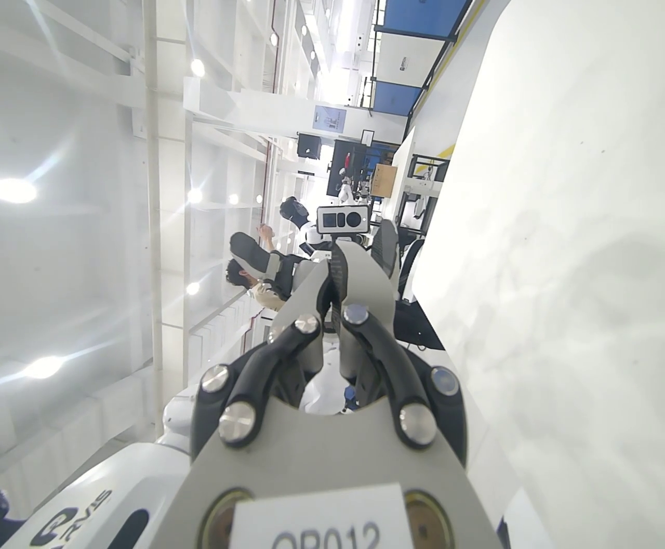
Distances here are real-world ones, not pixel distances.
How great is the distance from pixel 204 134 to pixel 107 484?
15.039 ft

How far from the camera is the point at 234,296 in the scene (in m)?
5.051

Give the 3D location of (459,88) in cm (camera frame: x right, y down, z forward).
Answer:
(129.2, -182.5, 249.4)

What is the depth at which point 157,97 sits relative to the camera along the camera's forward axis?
10.009ft

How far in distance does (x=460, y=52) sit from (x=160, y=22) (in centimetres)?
366.5

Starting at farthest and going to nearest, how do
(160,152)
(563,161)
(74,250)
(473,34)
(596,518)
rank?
(160,152), (74,250), (473,34), (563,161), (596,518)

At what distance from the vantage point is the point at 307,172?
5.101 m

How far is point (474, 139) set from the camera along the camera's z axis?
0.438 meters

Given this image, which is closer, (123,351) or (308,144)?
(123,351)

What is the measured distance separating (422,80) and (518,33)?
4.265 meters

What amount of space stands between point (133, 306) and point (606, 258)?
4.594 meters

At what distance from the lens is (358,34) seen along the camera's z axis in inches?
185.02

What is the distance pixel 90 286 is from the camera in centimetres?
288.9

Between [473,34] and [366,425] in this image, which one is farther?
[473,34]

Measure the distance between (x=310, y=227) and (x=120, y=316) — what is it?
3464mm

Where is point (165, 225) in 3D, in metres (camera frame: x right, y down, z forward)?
(-2.472, -0.509, 3.319)

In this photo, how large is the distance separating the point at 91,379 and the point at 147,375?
68.6 centimetres

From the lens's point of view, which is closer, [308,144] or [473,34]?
[473,34]

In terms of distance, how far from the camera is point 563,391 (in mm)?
178

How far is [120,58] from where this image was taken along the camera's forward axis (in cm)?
274.1

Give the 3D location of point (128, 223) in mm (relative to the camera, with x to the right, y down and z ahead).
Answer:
(-2863, -502, 3144)

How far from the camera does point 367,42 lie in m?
4.704

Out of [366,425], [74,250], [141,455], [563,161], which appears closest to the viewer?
[366,425]
